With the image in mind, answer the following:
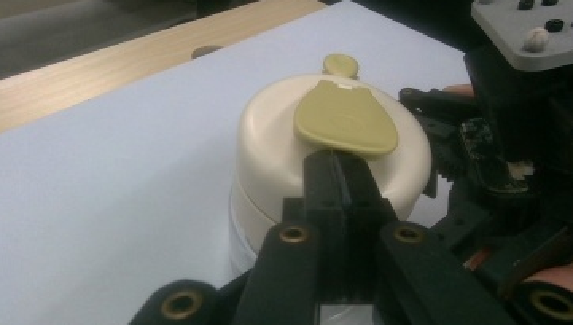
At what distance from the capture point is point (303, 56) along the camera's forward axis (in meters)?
0.395

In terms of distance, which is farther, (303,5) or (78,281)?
(303,5)

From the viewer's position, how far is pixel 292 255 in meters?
0.065

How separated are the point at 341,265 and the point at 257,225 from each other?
1.92 inches

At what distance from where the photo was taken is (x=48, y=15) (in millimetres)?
1638

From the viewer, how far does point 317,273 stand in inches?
2.45

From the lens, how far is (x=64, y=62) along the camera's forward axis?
0.368 m

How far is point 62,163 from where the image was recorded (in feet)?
0.826

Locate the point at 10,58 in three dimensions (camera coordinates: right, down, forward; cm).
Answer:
(-109.6, -41.4, 139.3)

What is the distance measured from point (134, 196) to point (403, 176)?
196 millimetres

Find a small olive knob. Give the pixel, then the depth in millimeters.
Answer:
[341, 64], 173 millimeters

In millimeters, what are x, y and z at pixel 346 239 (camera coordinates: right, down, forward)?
(13, 17, 77)

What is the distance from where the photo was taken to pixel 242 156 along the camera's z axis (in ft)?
0.360

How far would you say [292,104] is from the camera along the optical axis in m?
0.128

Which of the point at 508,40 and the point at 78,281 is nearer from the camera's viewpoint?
the point at 508,40

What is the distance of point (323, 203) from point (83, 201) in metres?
0.210

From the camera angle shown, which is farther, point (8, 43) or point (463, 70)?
point (8, 43)

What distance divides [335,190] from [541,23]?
0.082 metres
